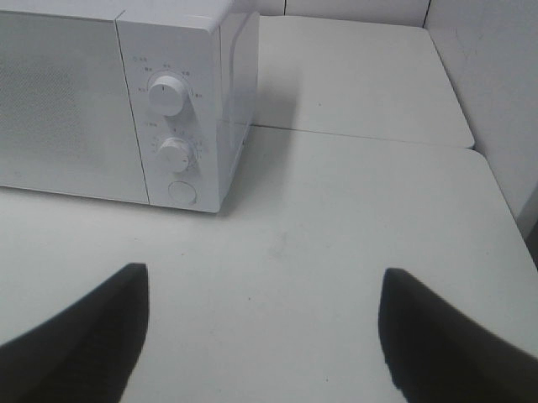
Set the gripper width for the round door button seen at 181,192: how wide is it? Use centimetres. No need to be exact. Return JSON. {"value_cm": 3}
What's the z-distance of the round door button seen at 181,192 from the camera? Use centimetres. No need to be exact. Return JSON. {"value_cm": 52}
